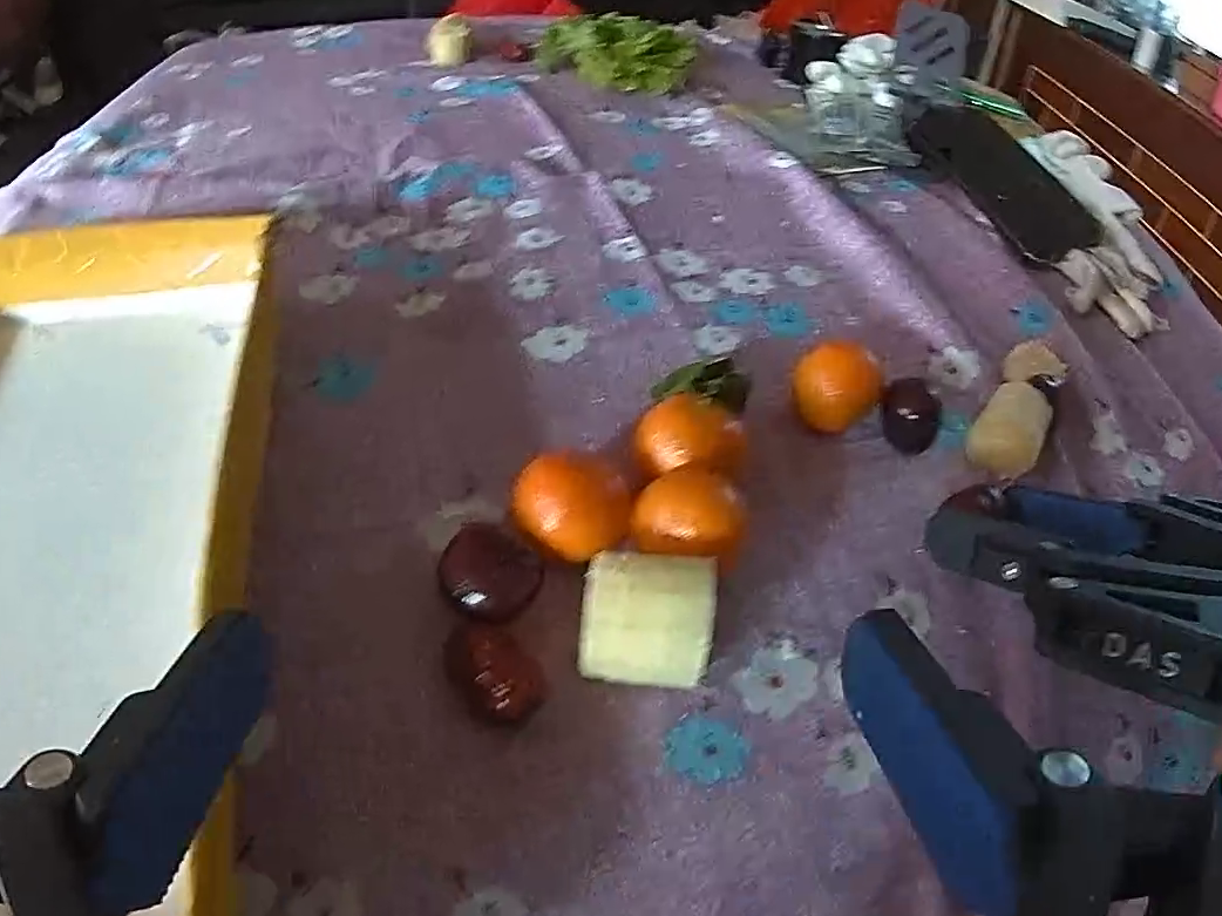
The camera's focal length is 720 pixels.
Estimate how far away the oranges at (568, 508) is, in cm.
21.1
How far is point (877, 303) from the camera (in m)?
0.334
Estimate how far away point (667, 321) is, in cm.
30.7
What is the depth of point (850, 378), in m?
0.248
